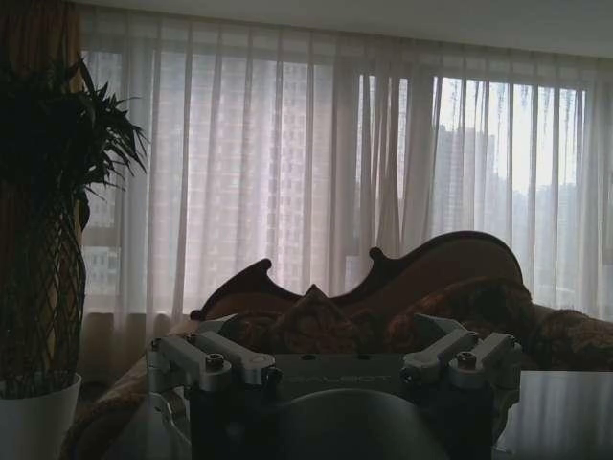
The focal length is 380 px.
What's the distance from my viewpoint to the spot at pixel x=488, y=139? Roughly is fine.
259 cm
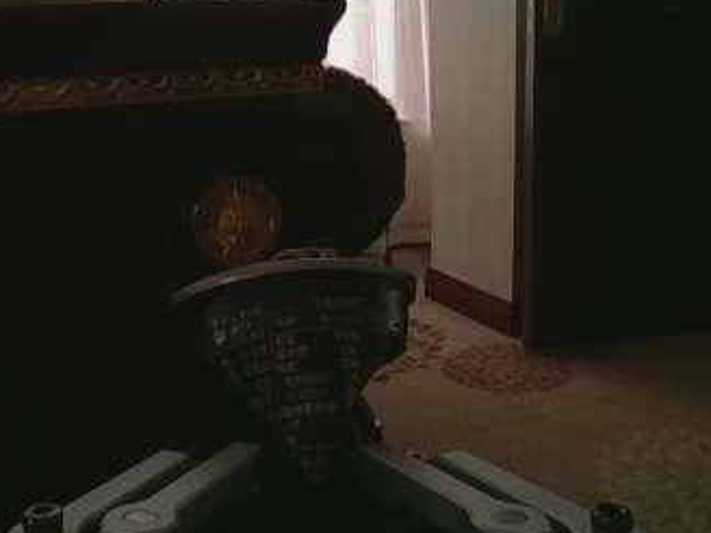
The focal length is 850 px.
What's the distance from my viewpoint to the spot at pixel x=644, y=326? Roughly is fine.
218 cm
